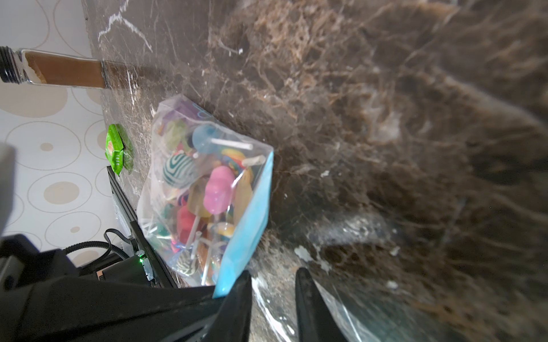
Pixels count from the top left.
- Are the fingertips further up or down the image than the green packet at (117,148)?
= Down
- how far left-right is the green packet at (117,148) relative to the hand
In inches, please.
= 10.6 to the left
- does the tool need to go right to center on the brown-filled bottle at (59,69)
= No
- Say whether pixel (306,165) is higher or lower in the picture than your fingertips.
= Higher
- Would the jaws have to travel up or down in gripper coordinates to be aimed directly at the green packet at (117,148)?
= down
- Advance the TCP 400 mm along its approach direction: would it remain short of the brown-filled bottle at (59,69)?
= No
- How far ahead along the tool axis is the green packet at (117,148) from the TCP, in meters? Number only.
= 0.243
